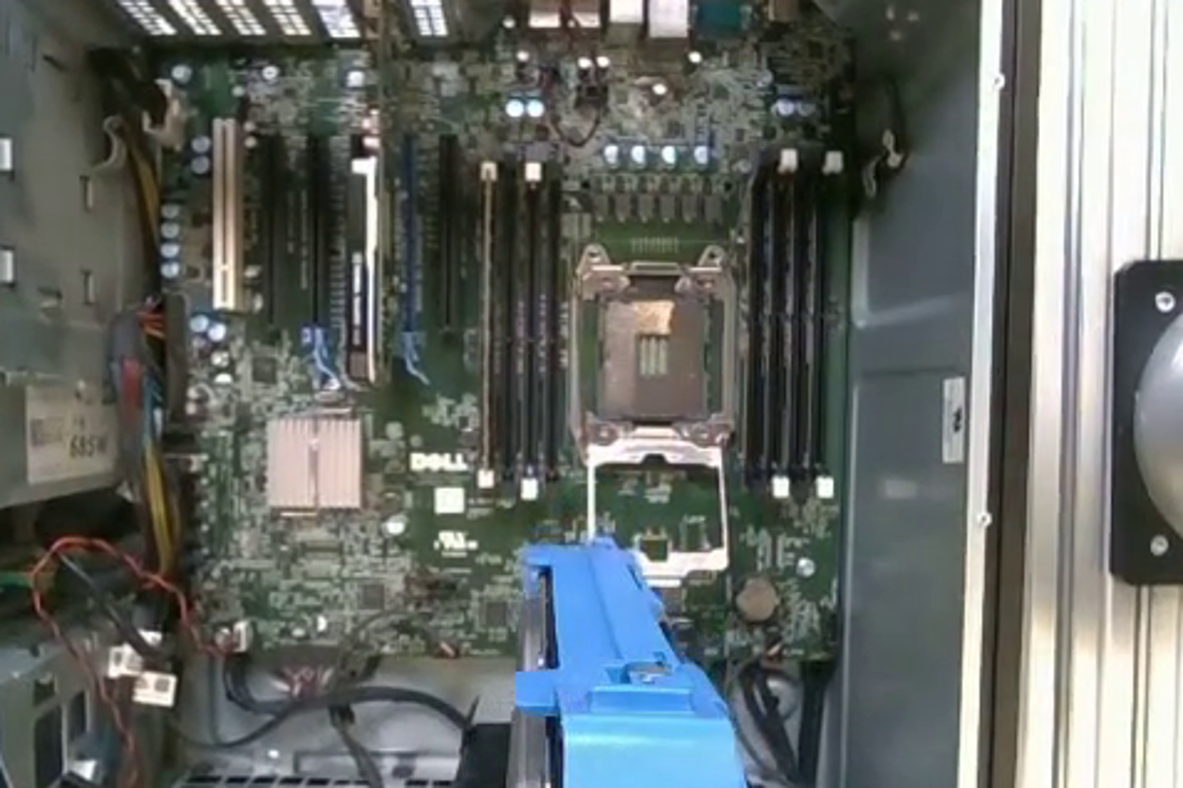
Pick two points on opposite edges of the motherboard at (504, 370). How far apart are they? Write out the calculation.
Physical span ≈ 29.2 cm
Opposite edges: (504, 30), (504, 652)
Span in the image = 652 − 30 = 622 px
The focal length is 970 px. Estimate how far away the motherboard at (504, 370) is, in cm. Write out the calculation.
Distance = focal length × physical span ÷ span in the image = 970 × 29.2 ÷ 622 = 45.5 cm
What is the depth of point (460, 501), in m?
0.460
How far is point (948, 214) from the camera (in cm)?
35.1
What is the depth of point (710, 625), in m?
0.466
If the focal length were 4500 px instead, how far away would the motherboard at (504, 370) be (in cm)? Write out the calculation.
Distance = focal length × physical span ÷ span in the image = 4500 × 29.2 ÷ 622 = 211.3 cm
